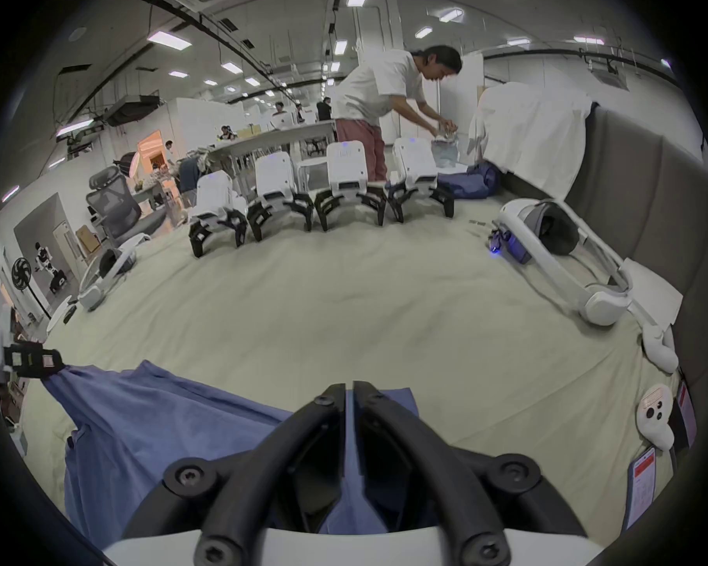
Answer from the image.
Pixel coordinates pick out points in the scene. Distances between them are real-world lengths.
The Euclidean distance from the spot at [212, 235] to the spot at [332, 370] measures 57.1 centimetres.
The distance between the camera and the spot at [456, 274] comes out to 31.6 centimetres.
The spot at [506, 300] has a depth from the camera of 26.2 centimetres.
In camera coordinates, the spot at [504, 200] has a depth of 54.1 centimetres.
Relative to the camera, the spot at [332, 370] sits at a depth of 21.8 centimetres.
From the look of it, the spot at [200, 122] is 437.2 centimetres from the camera.
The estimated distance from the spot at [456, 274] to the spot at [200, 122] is 786.5 centimetres.
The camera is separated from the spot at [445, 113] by 257.8 centimetres.
